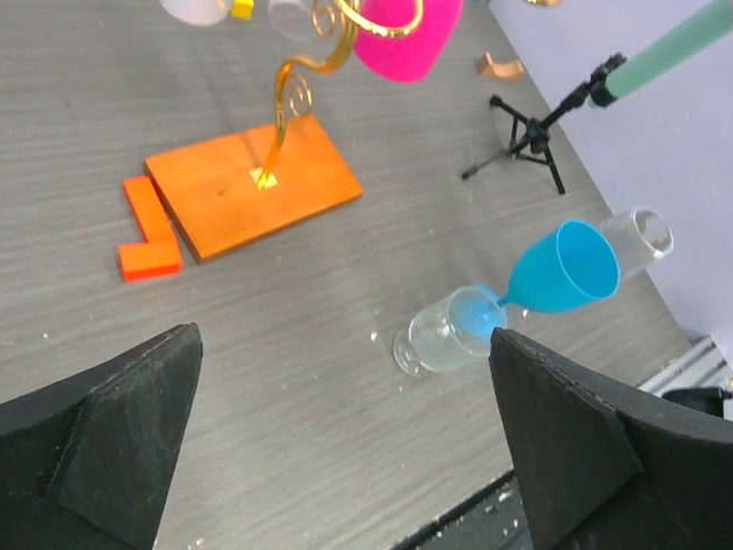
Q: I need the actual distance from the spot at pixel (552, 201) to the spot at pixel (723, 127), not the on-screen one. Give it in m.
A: 0.244 m
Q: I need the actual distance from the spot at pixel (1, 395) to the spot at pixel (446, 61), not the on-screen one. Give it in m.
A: 0.735 m
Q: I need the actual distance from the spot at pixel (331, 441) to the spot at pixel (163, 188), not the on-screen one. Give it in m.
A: 0.296 m
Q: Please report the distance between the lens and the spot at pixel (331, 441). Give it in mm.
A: 473 mm
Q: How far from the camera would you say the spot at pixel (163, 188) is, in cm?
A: 48.1 cm
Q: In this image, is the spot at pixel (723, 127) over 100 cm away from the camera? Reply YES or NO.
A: NO
